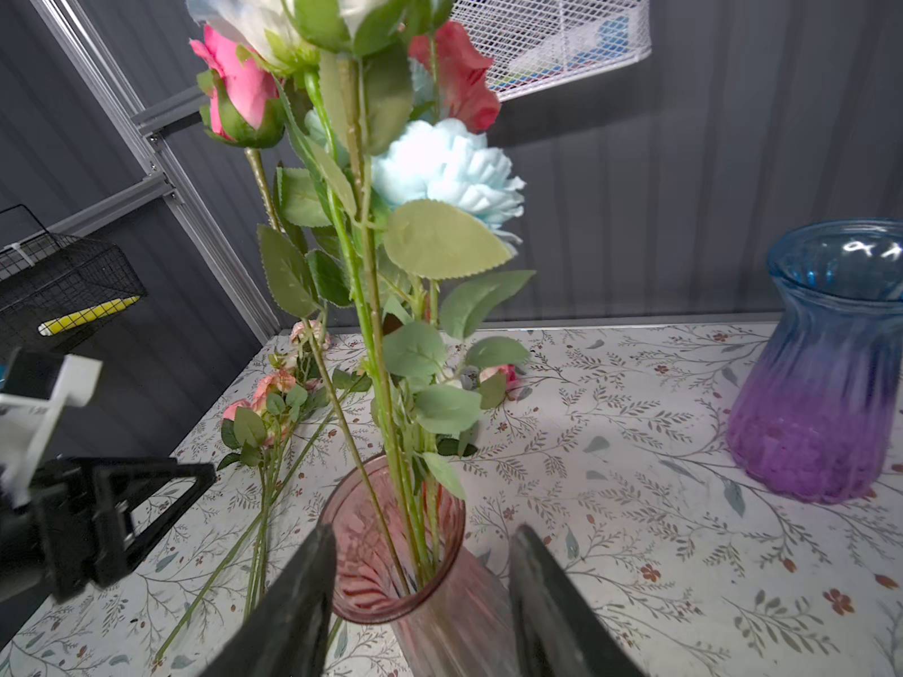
Query: If the photo were mistakenly rotated 180 degrees and then flipped top-to-bottom, which side of centre would the blue-to-purple vase at pixel (862, 276) be on, left or right?
Result: left
Query: Scanning the image like a line of Arabic text, which would you come to first, the blue-to-purple vase at pixel (862, 276) or the pink vase at pixel (451, 626)?
Result: the blue-to-purple vase
